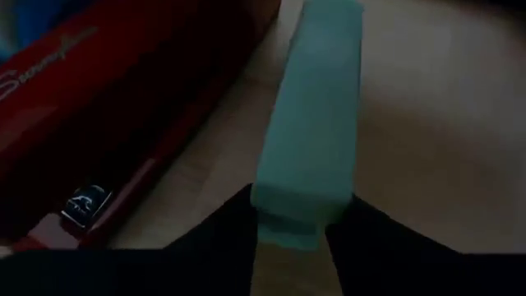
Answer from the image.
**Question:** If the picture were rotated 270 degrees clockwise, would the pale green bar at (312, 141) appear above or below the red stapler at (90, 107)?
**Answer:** Above

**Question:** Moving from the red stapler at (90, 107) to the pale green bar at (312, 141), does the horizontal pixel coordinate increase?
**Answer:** Yes

